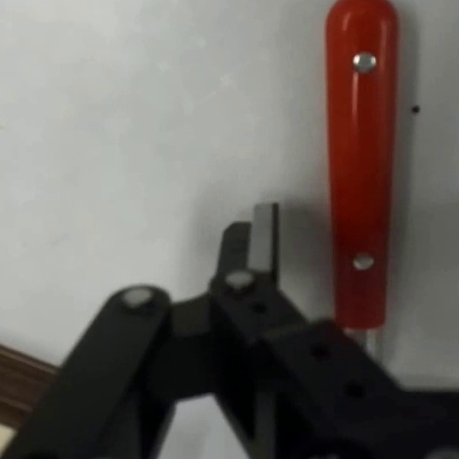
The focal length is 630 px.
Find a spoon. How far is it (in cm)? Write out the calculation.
Position in the image: (362, 148)
Opposite edges: (328, 171), (393, 171)
Apparent size = 393 − 328 = 65 px
Real size ≈ 1.6 cm
Depth = focal length × real size ÷ apparent size = 630 × 1.6 ÷ 65 = 15.5 cm
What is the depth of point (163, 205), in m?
0.171
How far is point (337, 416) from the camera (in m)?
0.083
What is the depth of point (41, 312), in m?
0.182
